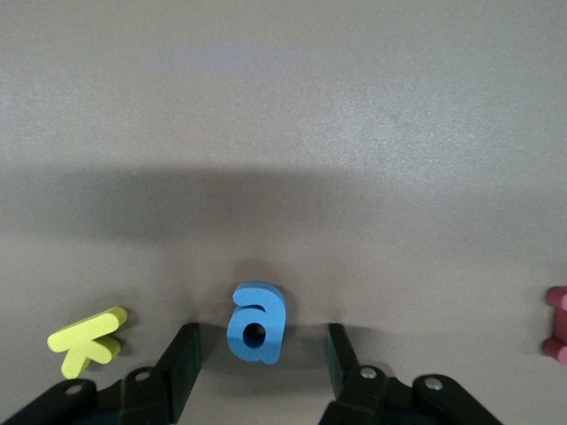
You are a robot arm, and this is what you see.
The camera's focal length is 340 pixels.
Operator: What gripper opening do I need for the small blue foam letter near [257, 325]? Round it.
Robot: 2 centimetres
